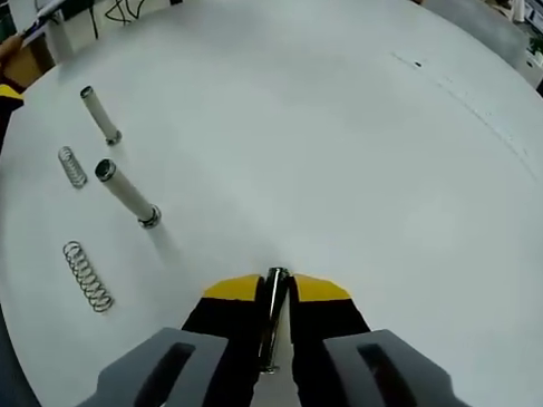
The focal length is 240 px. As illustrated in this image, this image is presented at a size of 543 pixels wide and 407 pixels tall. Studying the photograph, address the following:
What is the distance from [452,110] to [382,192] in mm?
174

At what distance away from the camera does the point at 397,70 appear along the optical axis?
9.13 inches

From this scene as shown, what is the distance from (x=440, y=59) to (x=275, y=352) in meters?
0.460

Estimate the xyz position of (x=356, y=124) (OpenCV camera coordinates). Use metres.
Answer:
(0.072, -0.065, 0.182)

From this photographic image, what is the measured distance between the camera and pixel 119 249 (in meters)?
0.130

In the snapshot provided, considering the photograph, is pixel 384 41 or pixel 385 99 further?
pixel 384 41

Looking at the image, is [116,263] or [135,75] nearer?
[116,263]

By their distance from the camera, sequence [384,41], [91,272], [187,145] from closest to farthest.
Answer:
1. [91,272]
2. [187,145]
3. [384,41]

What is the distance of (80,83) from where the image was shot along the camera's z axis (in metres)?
0.227

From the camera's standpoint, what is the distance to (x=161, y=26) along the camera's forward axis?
0.301 metres

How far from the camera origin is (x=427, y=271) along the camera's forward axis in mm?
125

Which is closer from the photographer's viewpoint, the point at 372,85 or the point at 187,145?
the point at 187,145

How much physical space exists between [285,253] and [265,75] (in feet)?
0.580

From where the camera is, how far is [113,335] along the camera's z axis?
104mm

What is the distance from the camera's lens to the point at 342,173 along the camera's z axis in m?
0.159

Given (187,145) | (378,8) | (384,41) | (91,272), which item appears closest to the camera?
(91,272)

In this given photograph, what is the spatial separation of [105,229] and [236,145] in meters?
0.116

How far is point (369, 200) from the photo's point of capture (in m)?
0.149

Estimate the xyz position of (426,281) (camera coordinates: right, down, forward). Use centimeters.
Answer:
(9.8, 5.3, 12.2)

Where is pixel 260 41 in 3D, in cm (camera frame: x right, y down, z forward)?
(-1.4, -20.6, 25.1)

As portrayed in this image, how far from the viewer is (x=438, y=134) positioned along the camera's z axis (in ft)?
0.595

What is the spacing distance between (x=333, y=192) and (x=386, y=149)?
2.51 inches

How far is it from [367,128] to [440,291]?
14.1 centimetres
